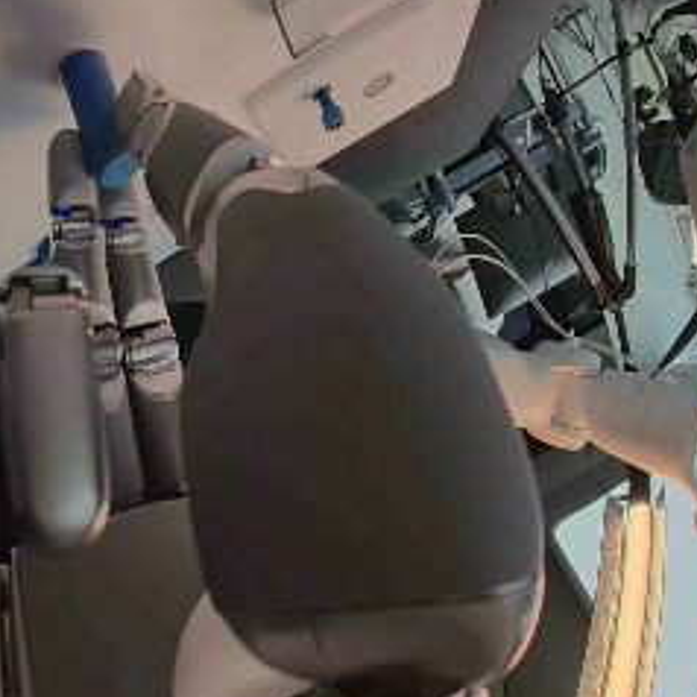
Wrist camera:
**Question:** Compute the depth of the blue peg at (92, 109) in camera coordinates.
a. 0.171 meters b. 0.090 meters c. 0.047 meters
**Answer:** b

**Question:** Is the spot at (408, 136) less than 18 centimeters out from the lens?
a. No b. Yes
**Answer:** a

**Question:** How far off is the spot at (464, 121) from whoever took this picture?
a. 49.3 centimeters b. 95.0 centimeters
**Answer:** a

